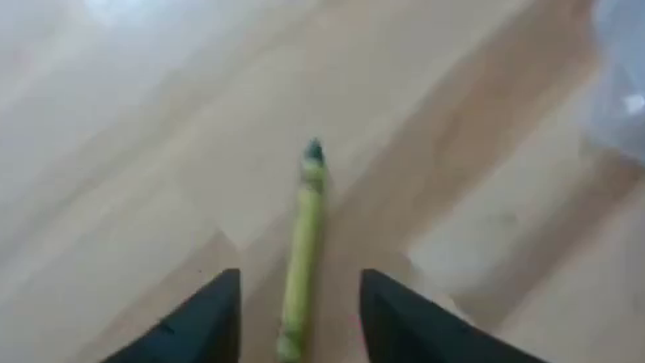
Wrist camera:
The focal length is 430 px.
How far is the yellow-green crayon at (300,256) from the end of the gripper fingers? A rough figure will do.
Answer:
57 mm
